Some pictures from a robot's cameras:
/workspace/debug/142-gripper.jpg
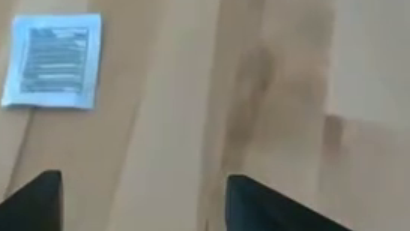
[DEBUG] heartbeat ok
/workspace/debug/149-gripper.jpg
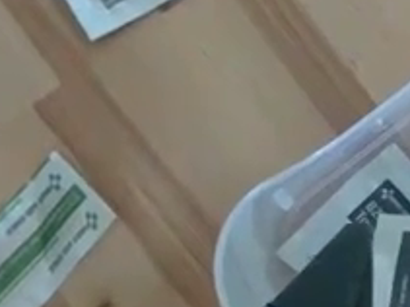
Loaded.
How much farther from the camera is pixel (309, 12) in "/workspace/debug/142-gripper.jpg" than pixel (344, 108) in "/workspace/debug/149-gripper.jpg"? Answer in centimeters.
4.0 cm
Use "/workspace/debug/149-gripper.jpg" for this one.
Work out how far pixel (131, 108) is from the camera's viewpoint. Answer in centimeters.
24.2 cm
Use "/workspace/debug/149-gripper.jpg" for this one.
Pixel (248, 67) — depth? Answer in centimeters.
23.6 cm
